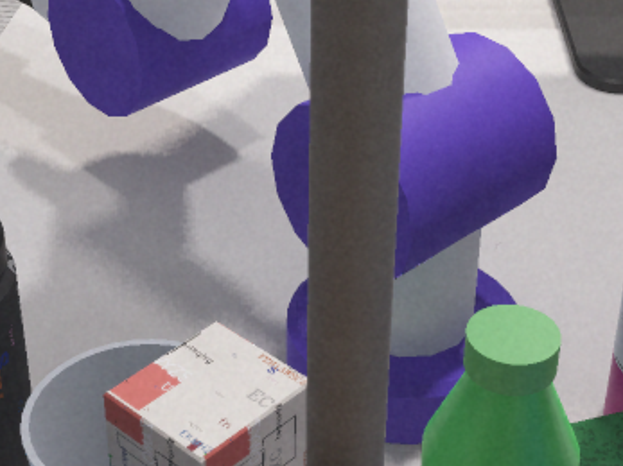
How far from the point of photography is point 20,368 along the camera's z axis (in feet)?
2.010

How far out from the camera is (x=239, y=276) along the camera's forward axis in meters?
0.769

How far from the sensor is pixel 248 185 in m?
0.836

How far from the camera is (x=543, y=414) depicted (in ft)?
1.588

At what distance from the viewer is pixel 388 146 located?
10.43 inches

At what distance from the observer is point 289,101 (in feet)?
2.989

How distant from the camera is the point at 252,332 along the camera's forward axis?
2.404ft

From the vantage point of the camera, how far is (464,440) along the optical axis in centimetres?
48.9
